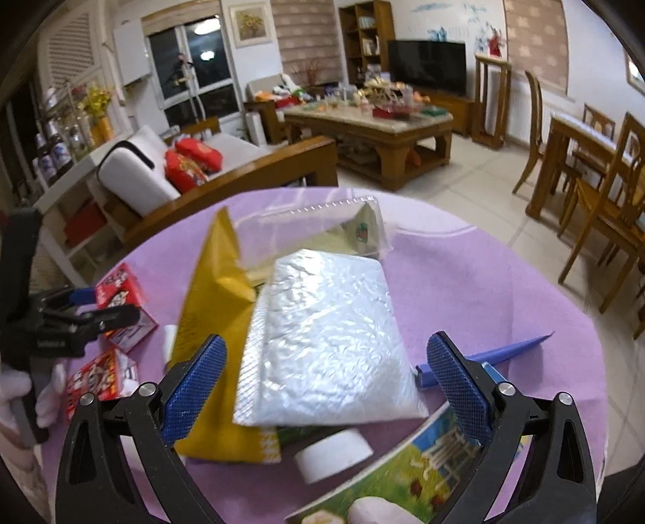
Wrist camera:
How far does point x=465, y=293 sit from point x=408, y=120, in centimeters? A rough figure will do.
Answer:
The vector from point x=408, y=120 to point x=465, y=293 has a length of 176 cm.
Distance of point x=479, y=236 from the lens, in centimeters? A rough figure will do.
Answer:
The distance from the camera to point x=479, y=236 comes out to 22 cm.
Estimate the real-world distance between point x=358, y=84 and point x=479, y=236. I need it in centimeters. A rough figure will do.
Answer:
The actual distance between point x=358, y=84 and point x=479, y=236 is close to 454 cm.
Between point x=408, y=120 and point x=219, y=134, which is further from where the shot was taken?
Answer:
Of point x=219, y=134 and point x=408, y=120, the more distant from the viewpoint is point x=219, y=134.
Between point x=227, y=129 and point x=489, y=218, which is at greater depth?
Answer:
In this photo, of point x=227, y=129 and point x=489, y=218, the more distant one is point x=227, y=129.
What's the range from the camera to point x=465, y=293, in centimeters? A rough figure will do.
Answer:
The depth of point x=465, y=293 is 18 cm.
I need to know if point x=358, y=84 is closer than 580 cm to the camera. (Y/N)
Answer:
Y.
